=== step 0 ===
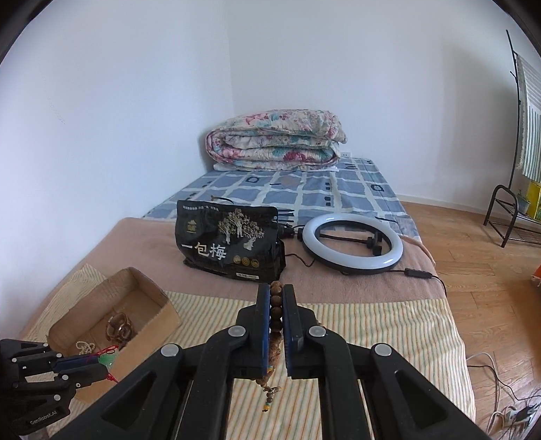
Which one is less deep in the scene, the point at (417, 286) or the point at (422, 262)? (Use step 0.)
the point at (417, 286)
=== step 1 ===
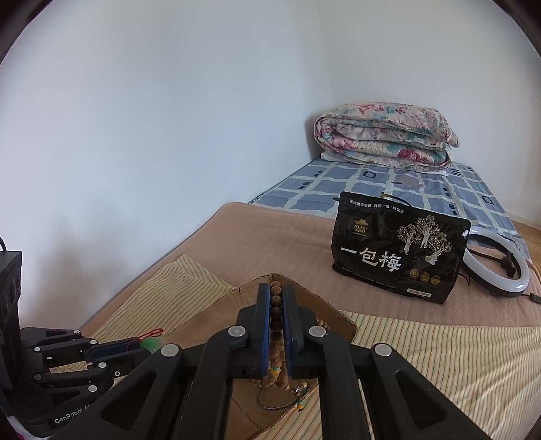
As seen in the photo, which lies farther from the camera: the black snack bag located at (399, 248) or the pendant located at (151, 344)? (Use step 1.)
the black snack bag
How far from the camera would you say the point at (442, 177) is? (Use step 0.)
127.5 cm
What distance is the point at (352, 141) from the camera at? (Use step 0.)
138.8 cm
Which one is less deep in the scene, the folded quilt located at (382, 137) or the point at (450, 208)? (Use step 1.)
the point at (450, 208)
